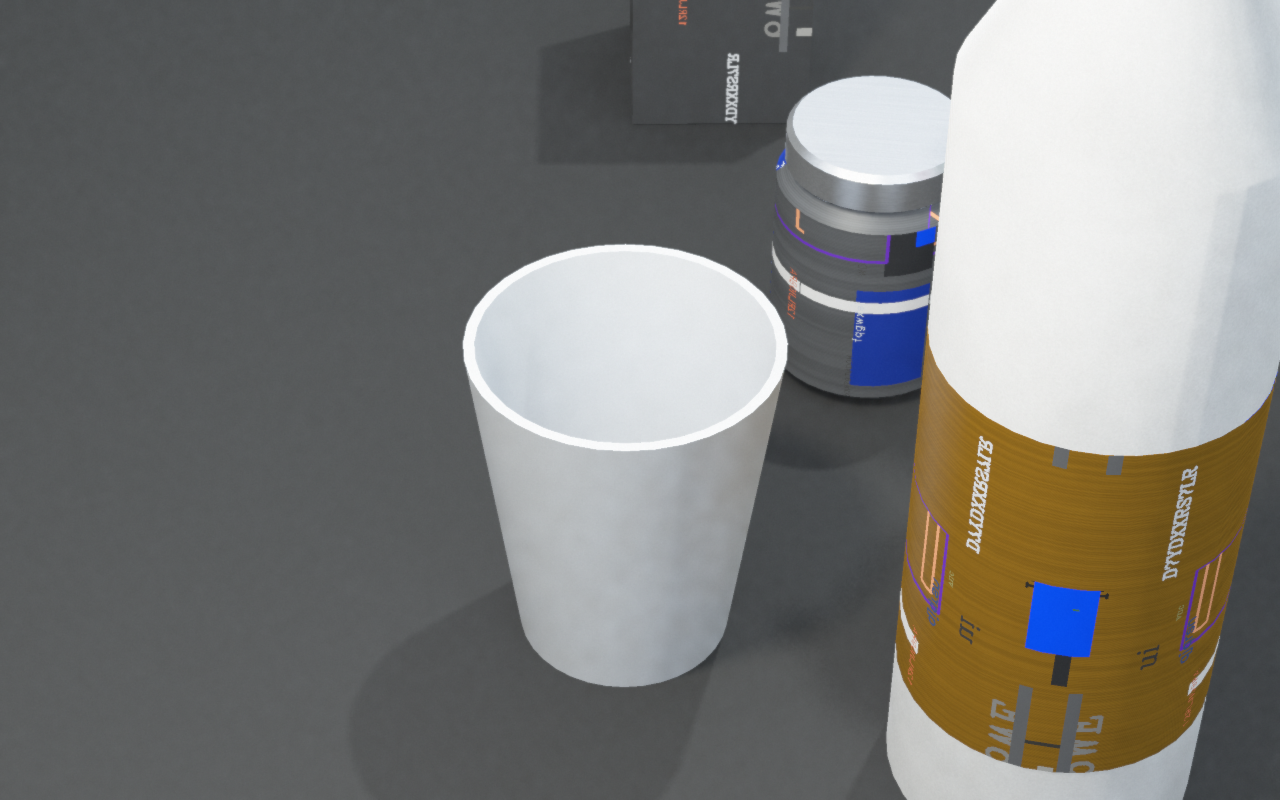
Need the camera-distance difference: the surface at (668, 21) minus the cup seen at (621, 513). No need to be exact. Just about 25 centimetres.
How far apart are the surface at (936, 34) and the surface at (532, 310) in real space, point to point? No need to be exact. I'd say 35 centimetres.
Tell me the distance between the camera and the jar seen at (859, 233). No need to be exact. I'd estimate 83 centimetres.
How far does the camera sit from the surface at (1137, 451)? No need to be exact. Roughly 63 centimetres from the viewpoint.
